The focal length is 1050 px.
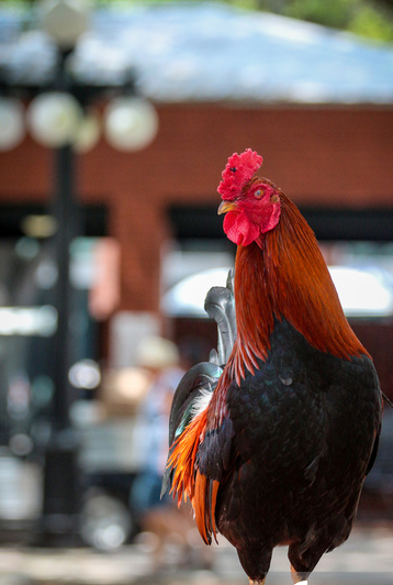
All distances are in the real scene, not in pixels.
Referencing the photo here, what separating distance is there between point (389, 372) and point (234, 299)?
10.7m

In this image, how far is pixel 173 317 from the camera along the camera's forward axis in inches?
604

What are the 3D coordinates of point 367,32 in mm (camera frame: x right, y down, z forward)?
(4812, -7316, 29642)

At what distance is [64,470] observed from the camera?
10.1 metres

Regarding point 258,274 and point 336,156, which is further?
point 336,156

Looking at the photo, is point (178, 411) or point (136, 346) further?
point (136, 346)

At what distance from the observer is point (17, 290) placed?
28606 millimetres

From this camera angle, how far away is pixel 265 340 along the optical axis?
3316 millimetres

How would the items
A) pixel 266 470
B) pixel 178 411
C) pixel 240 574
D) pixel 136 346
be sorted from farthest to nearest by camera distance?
pixel 136 346 > pixel 240 574 > pixel 178 411 > pixel 266 470

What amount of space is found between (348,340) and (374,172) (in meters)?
11.9

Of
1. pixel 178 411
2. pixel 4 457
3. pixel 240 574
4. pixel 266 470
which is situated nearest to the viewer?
pixel 266 470

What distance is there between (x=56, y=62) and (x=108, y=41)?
499 cm

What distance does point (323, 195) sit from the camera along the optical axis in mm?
14912

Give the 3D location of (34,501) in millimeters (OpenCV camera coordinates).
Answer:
(-2034, 2628, 13180)

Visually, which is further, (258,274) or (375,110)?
(375,110)

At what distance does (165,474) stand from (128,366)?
34.8 feet

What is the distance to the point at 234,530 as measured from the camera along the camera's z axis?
3.42 metres

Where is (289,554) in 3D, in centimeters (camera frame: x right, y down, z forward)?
(32, 89, 355)

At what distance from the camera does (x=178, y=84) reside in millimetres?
14050

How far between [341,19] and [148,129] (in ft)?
71.6

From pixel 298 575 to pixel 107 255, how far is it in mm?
19887

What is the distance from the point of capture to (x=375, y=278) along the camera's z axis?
15.7 m

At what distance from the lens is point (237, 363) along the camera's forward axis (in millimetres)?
3400
